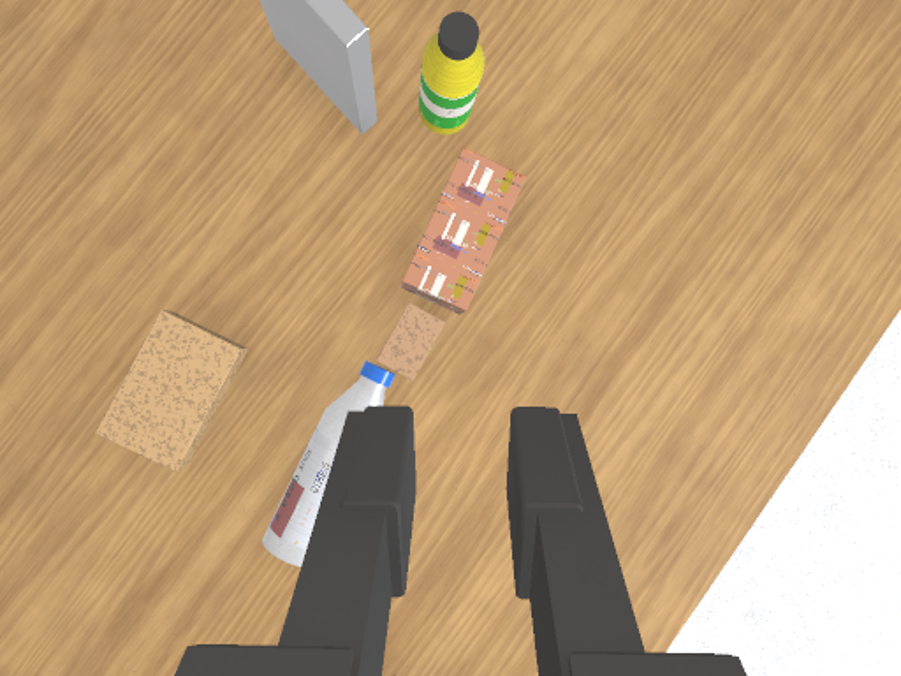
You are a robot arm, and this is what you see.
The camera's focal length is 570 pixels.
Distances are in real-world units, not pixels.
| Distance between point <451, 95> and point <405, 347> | 8.4 inches |
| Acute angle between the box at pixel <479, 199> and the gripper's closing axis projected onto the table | 66 degrees |
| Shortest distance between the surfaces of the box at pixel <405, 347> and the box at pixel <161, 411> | 4.9 inches |
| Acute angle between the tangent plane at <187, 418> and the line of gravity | 90 degrees |
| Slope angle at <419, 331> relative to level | 0 degrees |
